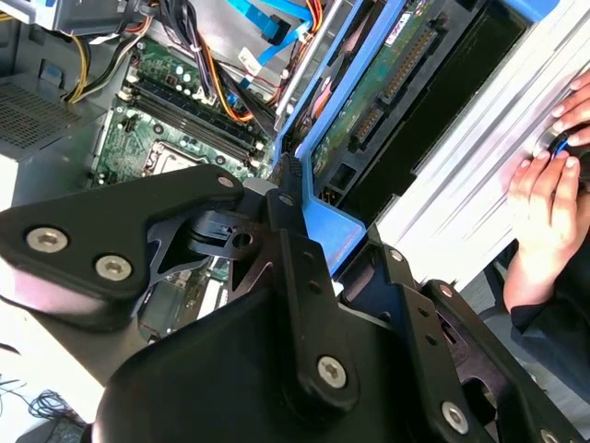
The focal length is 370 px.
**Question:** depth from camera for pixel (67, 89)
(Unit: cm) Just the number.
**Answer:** 39.1

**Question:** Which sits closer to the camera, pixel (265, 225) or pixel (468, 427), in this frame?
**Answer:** pixel (468, 427)

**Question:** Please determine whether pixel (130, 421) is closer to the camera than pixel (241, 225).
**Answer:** yes

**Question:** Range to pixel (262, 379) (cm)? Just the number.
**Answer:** 6.6

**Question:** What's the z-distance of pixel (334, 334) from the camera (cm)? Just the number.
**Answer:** 7.4

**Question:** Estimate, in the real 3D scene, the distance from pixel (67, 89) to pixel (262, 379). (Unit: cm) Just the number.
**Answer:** 43.7

